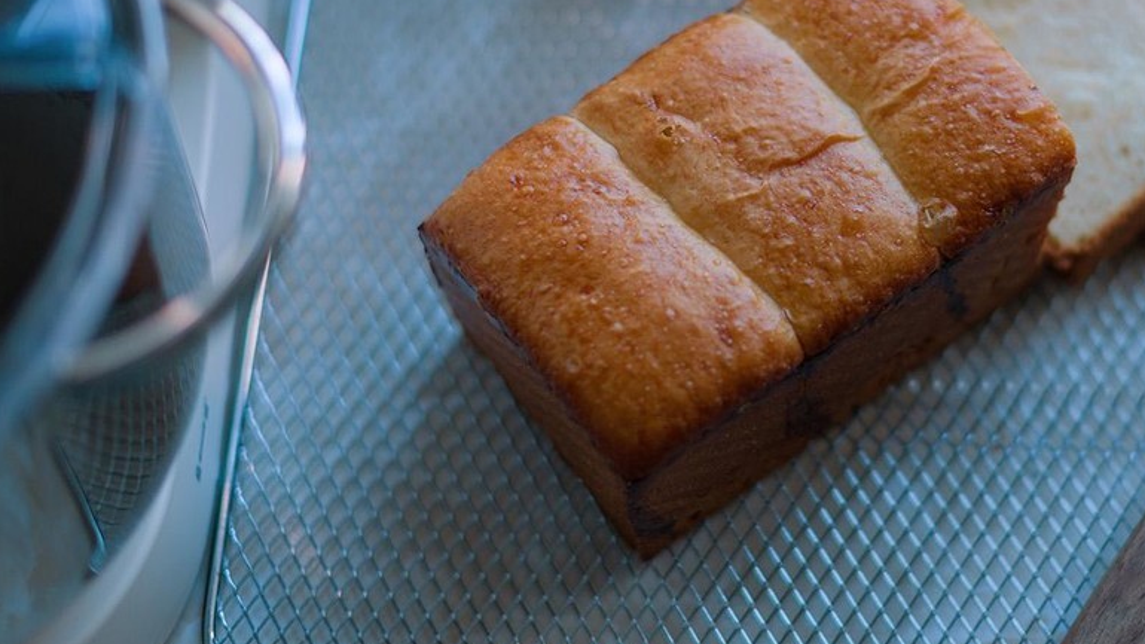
Check the length of the bread loaf at pixel (x=753, y=229). Tell me briefly. Roughly 6.5 inches at its longest.
Could you tell me whether the bread loaf at pixel (x=753, y=229) would fit into a gap 11 inches wide? Yes
Need the farther of the sliced bread slice at pixel (x=1114, y=72) and the bread loaf at pixel (x=753, y=229) from the camera. Tell me briefly. That would be the sliced bread slice.
